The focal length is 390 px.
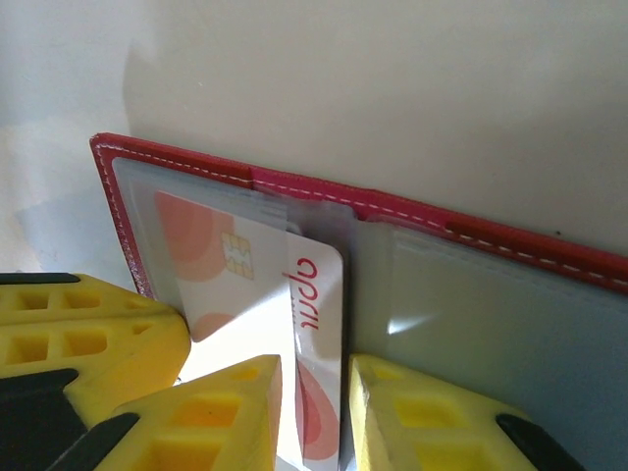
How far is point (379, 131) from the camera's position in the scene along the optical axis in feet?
0.223

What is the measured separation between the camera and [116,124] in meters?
0.113

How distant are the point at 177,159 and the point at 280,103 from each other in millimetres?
37

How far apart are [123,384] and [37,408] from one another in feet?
0.060

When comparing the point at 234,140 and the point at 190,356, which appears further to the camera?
the point at 190,356

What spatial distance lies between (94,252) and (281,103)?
0.412 ft

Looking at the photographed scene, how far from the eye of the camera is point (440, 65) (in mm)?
58

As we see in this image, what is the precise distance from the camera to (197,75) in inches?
3.41

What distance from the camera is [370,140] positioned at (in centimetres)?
7.0

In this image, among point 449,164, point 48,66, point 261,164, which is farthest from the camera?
point 48,66

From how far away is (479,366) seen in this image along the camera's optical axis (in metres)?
0.074

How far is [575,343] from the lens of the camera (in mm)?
62

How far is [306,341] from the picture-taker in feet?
0.306

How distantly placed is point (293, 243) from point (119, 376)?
5.7cm

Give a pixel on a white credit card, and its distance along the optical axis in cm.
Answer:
(319, 295), 8.5 cm

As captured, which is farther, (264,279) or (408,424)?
(264,279)

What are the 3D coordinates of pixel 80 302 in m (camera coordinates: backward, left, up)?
(-0.119, 0.072, -0.021)

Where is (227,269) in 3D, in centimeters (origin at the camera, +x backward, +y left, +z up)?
(-9.9, 2.2, -0.9)
